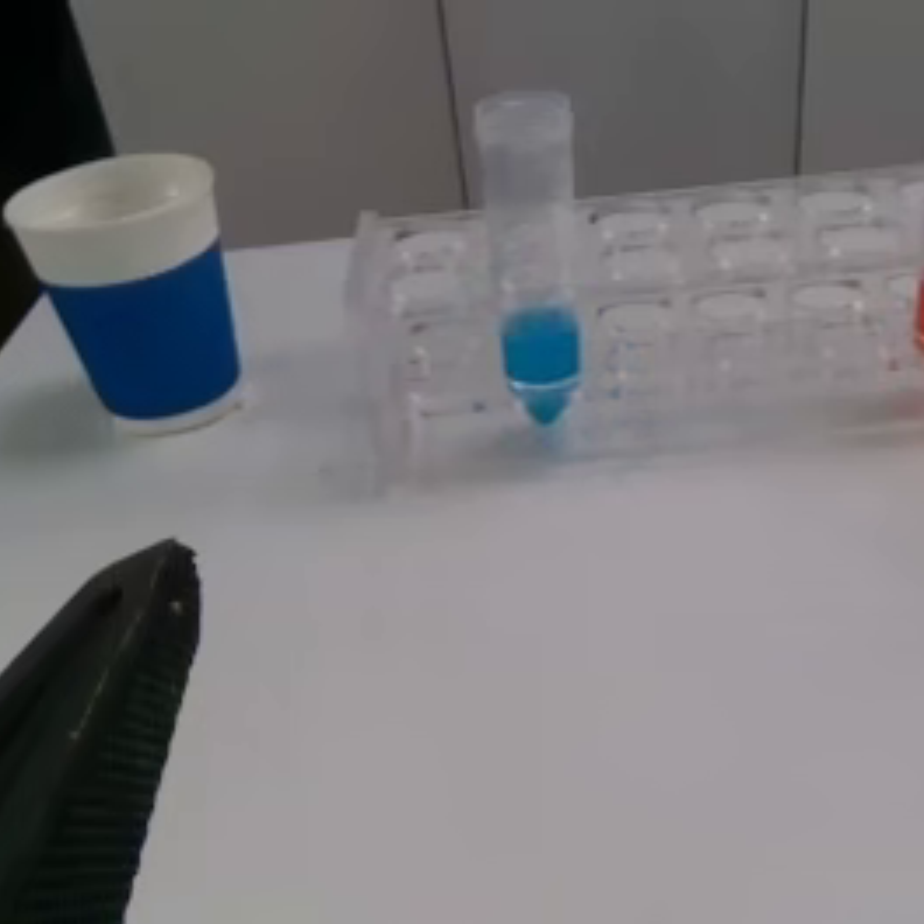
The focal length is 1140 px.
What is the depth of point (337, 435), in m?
0.450
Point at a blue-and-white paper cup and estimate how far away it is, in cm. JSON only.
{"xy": [127, 313], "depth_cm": 42.3}
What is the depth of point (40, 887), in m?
0.081
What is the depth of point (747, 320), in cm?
38.9
